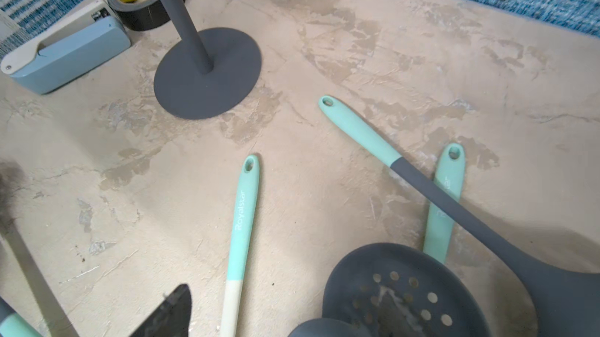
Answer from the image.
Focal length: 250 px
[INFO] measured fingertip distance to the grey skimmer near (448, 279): 11 cm.
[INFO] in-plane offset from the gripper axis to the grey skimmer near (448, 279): Right 10 cm, down 4 cm.
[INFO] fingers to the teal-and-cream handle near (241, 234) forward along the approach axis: 11 cm.
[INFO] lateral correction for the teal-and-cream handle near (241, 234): Left.
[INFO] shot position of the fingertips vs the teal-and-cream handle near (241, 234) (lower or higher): Lower.
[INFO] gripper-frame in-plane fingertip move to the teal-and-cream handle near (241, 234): Left 4 cm, down 7 cm.
